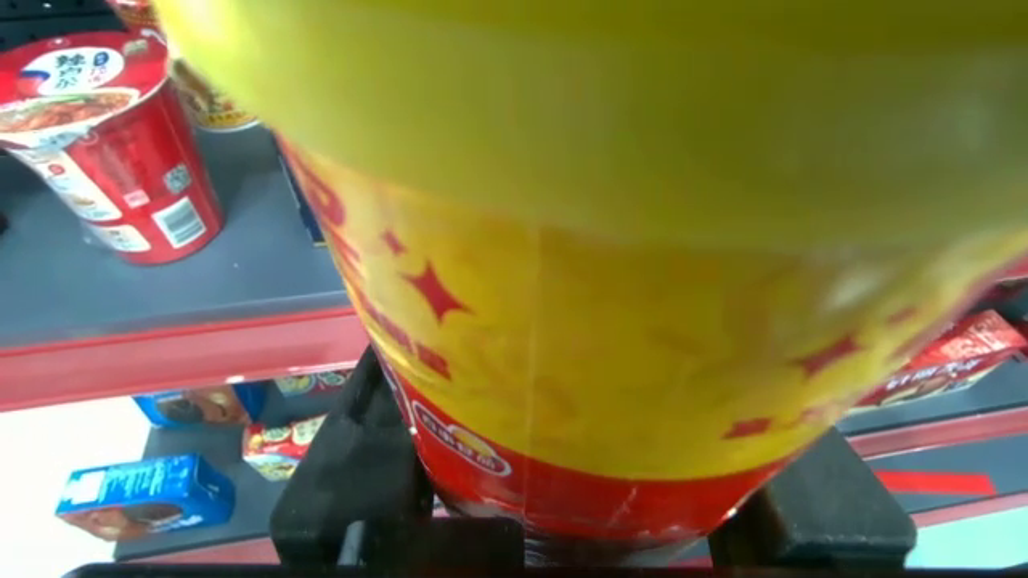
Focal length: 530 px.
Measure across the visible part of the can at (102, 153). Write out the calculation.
True size ≈ 12.9 cm
Edges: (63, 37), (139, 264)
Apparent size = sqrt((139 - 63)^2 + (264 - 37)^2) = 239 px
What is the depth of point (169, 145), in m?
0.28
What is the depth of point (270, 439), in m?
0.60
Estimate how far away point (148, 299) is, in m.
0.31
